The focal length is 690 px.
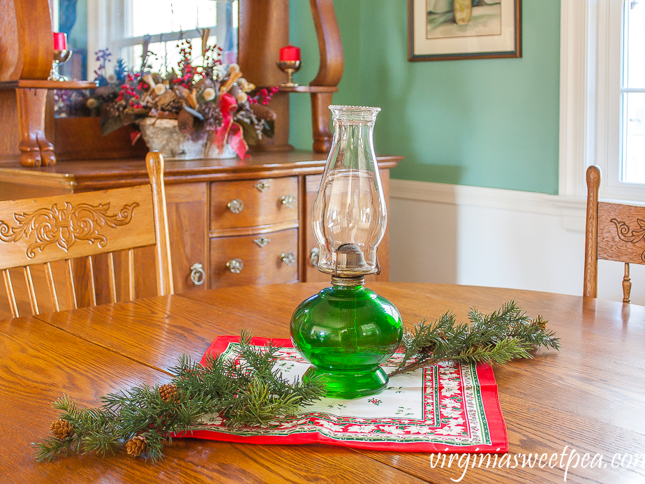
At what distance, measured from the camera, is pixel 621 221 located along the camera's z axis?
150 cm

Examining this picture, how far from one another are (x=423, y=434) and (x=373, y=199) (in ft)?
0.92

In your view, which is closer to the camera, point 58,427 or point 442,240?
point 58,427

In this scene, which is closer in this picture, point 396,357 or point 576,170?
point 396,357

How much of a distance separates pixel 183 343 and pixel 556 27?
2.08 meters

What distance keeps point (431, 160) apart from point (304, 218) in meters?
0.78

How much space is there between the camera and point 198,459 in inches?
28.5

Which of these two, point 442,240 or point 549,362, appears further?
point 442,240

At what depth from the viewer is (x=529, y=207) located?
2737 millimetres

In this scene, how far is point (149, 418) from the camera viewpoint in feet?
2.45

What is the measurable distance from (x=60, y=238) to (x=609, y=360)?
3.45ft

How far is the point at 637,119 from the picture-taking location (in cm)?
246

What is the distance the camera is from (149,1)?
107 inches

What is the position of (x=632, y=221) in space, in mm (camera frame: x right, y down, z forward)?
(660, -43, 1480)

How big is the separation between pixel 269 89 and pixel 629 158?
149cm

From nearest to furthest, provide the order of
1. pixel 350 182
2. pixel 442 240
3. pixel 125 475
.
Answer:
1. pixel 125 475
2. pixel 350 182
3. pixel 442 240

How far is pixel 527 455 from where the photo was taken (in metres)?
0.73

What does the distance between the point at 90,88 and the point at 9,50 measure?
0.31m

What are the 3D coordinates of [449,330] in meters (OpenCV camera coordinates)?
(0.18, 0.13, 1.00)

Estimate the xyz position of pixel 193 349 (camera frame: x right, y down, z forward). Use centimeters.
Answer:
(-20, 17, 107)

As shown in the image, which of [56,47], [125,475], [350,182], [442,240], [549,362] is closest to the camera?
[125,475]

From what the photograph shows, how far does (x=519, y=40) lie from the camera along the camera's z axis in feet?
8.84

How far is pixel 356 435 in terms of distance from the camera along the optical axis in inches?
30.1
